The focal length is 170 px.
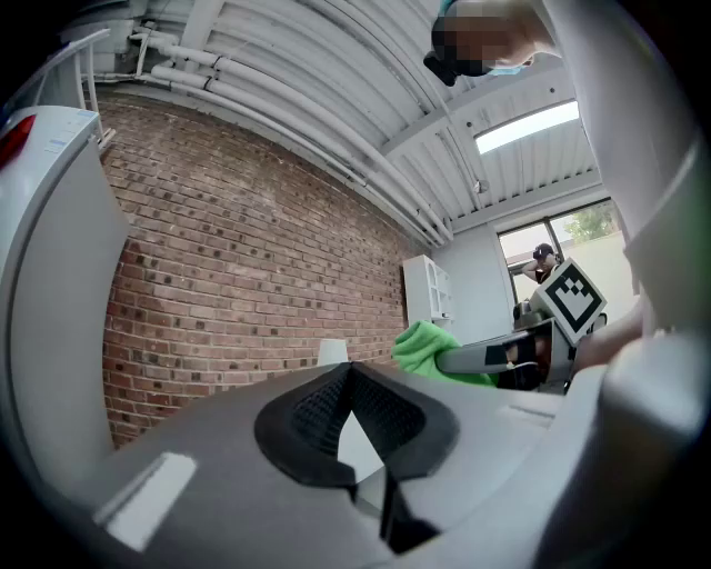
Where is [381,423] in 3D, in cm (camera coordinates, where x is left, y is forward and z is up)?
(-1.4, 7.3, -7.6)

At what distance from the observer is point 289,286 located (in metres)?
0.96

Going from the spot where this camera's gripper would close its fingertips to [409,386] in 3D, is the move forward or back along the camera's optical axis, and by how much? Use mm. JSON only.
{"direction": "back", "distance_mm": 35}

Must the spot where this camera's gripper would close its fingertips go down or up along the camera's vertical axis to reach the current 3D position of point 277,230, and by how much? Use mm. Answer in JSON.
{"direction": "up", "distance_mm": 378}

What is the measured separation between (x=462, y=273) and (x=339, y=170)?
8.212 feet

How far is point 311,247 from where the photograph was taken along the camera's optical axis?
1138 millimetres

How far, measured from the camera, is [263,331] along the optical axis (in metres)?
0.80

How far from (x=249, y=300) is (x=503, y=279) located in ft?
10.65

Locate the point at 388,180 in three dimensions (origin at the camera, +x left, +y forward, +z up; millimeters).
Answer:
(-395, 1790, 1204)

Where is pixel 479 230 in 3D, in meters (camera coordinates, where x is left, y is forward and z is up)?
(-2.257, 2.569, 0.938)

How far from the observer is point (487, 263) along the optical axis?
2.39m

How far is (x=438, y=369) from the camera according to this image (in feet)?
0.59

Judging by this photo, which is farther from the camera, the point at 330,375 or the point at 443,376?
the point at 443,376

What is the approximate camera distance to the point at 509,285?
2.10m

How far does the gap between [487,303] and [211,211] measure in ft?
11.01

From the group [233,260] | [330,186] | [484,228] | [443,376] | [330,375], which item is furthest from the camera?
[484,228]

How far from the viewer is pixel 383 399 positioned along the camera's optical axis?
0.245 ft

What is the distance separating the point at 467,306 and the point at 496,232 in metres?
1.42

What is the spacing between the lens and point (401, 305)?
72.67 inches

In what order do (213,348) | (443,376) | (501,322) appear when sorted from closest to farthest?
1. (443,376)
2. (213,348)
3. (501,322)

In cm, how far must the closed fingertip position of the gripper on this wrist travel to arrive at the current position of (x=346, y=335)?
112.9

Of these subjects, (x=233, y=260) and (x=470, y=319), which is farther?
(x=470, y=319)

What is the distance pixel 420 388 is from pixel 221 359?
2.973ft

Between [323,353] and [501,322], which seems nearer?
[323,353]

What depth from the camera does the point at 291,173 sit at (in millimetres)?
1140

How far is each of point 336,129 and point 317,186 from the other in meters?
0.49

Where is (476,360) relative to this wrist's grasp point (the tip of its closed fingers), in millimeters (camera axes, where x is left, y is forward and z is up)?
(-121, 36, -30)
